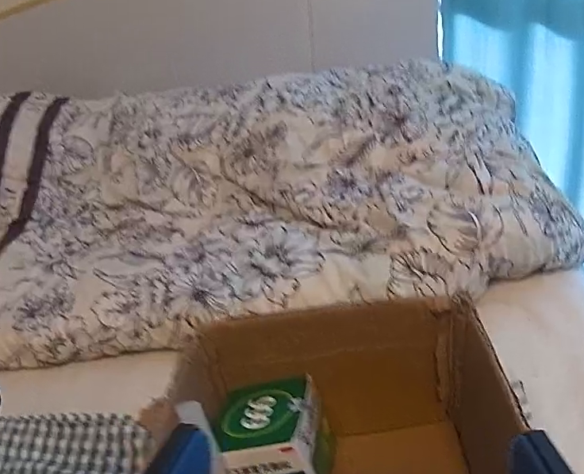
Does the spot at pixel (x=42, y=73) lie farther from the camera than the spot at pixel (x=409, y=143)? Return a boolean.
True
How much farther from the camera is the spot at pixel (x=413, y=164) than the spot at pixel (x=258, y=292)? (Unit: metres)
0.109
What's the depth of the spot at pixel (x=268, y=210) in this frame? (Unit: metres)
0.727
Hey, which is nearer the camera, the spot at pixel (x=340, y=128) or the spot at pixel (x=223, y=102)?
spot at pixel (x=340, y=128)
